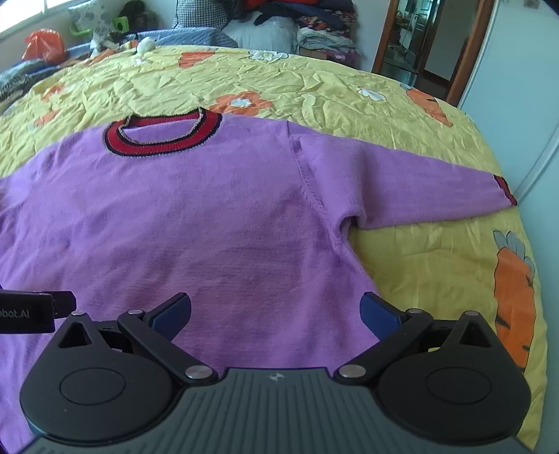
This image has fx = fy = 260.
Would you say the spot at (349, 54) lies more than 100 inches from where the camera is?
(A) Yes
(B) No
(B) No
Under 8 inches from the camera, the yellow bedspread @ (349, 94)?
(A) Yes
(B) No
(B) No
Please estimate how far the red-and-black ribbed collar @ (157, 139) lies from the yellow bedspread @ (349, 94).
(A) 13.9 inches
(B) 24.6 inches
(A) 13.9 inches
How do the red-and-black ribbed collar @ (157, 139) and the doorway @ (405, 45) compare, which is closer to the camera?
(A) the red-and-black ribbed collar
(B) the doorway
(A) the red-and-black ribbed collar
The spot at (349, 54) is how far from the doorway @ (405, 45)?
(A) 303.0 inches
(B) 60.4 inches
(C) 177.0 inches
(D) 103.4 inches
(D) 103.4 inches
